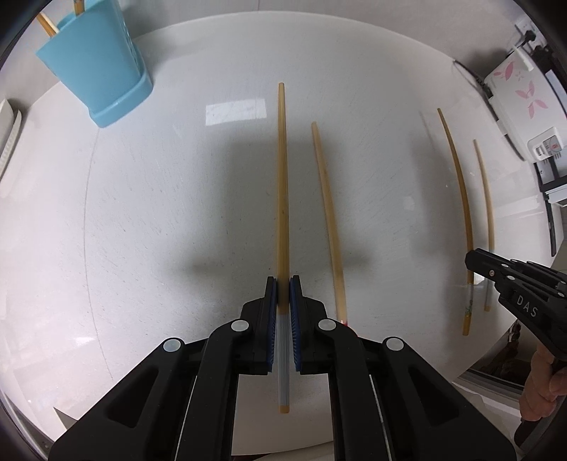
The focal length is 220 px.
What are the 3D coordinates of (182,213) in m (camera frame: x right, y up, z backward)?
(-0.075, 0.014, -0.151)

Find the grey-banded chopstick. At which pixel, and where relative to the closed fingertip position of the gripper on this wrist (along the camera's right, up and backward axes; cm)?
(282,177), offset (0.1, 7.6, -3.1)

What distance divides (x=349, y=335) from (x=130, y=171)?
197 mm

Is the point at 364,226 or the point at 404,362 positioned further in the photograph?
the point at 364,226

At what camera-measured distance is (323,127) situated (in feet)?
0.57

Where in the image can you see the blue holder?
[95,67]

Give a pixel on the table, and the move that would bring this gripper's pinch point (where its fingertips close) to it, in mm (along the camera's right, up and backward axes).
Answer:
(149, 220), offset (-103, 44, -17)

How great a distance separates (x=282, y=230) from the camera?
0.15m

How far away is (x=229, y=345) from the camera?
0.07 metres

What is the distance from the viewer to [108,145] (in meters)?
0.15

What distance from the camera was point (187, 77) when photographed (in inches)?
6.73

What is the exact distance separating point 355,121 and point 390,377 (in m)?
0.20

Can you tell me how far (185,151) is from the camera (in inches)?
6.25

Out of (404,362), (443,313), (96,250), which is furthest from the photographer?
(443,313)

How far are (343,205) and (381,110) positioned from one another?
0.12 meters

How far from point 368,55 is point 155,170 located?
0.30 meters

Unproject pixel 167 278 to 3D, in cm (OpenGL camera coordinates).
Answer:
(-8.5, -3.4, -14.3)

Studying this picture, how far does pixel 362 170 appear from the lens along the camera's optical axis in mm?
173

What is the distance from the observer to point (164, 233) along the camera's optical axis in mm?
148

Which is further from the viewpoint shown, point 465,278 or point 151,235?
point 465,278
